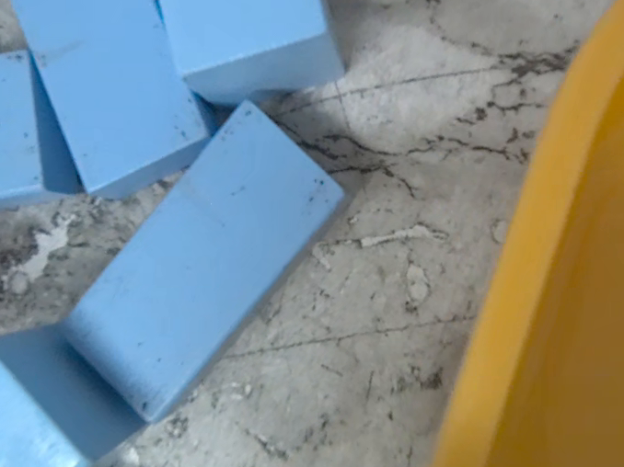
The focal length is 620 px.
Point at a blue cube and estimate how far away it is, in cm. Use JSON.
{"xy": [237, 218], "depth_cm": 12.7}
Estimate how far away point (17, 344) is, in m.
0.120
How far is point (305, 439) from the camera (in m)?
0.139
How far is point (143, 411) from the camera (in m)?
0.127
